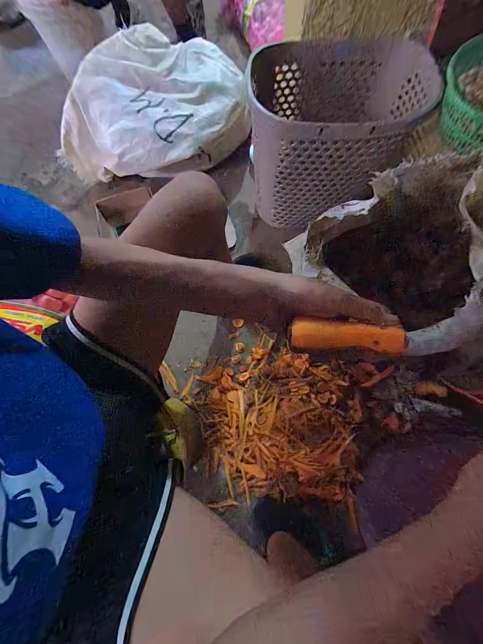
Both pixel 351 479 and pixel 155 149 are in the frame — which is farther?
pixel 155 149

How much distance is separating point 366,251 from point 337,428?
0.468 m

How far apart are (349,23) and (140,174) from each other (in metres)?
0.724

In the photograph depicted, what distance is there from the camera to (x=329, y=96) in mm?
730

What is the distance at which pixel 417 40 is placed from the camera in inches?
24.59

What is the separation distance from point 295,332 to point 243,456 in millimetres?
571

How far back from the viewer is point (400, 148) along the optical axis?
2.014 feet

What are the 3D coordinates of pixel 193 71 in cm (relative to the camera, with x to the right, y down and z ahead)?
(-15.6, -80.7, 78.6)

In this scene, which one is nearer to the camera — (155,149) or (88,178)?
(155,149)

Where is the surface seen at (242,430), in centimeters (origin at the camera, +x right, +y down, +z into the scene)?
(0.3, 30.3, 68.1)

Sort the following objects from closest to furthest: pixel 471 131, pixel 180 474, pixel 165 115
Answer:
pixel 180 474, pixel 471 131, pixel 165 115

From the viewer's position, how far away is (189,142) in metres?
0.785

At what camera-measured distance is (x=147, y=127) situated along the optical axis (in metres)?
0.770

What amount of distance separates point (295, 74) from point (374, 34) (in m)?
0.206

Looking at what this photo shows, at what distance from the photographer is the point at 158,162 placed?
2.668 ft

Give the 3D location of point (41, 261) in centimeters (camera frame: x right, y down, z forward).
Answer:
(-22.1, -6.7, 27.0)

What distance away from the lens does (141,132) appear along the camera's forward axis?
0.777 m

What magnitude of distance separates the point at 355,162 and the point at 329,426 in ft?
2.245

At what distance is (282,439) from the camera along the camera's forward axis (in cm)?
62.8

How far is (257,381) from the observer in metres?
0.744

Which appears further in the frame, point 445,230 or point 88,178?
point 88,178

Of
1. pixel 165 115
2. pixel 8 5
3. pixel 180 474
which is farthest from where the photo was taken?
pixel 8 5

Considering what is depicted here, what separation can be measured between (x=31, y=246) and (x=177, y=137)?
2.370 ft
